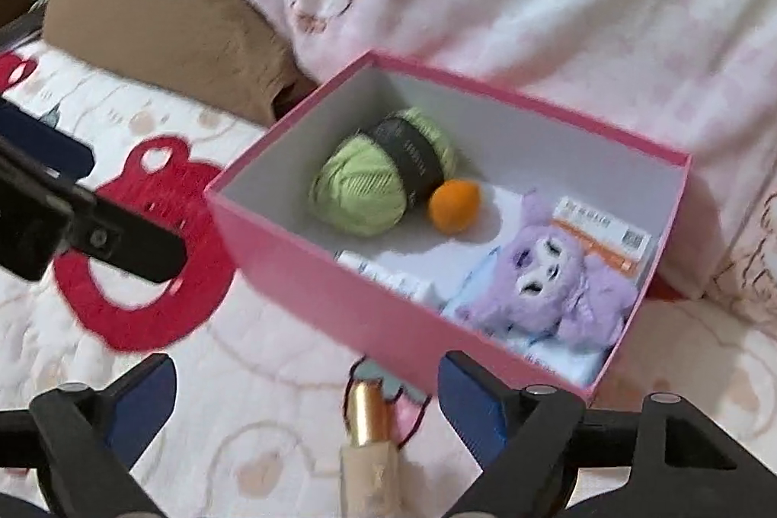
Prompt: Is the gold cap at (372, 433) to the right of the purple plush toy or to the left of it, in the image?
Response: Left

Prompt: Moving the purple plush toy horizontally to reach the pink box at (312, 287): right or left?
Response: Left

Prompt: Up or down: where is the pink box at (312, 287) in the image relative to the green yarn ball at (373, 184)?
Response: Down

